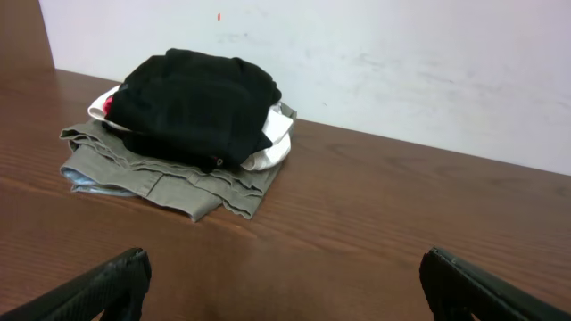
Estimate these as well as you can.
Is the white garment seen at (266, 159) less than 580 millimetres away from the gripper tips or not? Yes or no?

yes

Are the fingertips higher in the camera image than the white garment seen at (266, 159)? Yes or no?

no

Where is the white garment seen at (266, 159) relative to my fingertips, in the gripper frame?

left 29 millimetres, then down 91 millimetres, then forward 268 millimetres

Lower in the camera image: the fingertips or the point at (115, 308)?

the point at (115, 308)

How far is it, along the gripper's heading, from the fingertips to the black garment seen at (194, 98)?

276 millimetres

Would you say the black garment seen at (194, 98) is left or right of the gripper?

left

